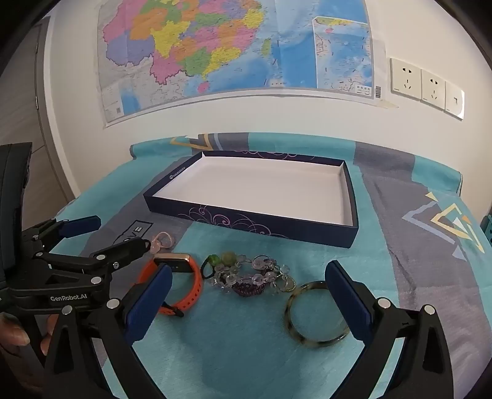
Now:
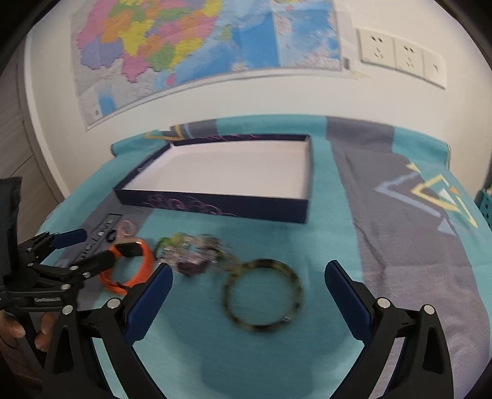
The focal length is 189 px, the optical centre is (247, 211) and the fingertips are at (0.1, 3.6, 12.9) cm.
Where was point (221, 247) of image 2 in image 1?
[279, 269]
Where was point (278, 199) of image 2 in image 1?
[326, 224]
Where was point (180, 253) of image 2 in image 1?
[236, 273]
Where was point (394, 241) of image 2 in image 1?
[420, 266]
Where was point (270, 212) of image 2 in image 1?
[320, 237]
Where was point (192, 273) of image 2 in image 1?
[252, 294]
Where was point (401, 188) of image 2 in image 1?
[423, 217]
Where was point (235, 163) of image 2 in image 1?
[273, 182]
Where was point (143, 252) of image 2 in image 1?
[193, 270]
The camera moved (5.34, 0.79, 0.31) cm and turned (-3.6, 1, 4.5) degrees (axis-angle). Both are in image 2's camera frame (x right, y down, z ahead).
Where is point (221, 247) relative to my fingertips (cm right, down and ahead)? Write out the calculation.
Match in image 1: (279, 269)
Lens distortion: small
Corrected for the turn = (279, 269) rotated by (3.6, -1, -4.5) degrees = (279, 254)
Shift in x = 279 - 221 = 58 px
Pixels from centre = 279 - 247 = 32 px
Depth = (focal length · move right - pixels from centre · move ahead) / shift = (189 · 5.34 - 32 · 0.31) / 58 = (1009.26 - 9.92) / 58 = 999.34 / 58 = 17.2 cm
Right of the camera = (x - centre x) · depth / focal length = (221 - 247) · 17.2 / 189 = -2.4 cm
Down from the camera = (y - centre y) · depth / focal length = (247 - 211) · 17.2 / 189 = 3.3 cm
Offset = (right, down, depth) - fingertips = (-2.4, 3.3, 17.2) - (0.1, 3.6, 12.9) = (-2.5, -0.3, 4.3) cm
Between the fingers? no
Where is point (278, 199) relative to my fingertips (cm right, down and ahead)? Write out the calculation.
Match in image 1: (326, 224)
Lens distortion: too large to triangulate
Depth ≈ 17.3 cm
Right of the camera = (x - centre x) · depth / focal length = (278 - 247) · 17.3 / 189 = 2.8 cm
Down from the camera = (y - centre y) · depth / focal length = (199 - 211) · 17.3 / 189 = -1.1 cm
Offset = (right, down, depth) - fingertips = (2.8, -1.1, 17.3) - (0.1, 3.6, 12.9) = (2.7, -4.7, 4.4) cm
Between the fingers? no
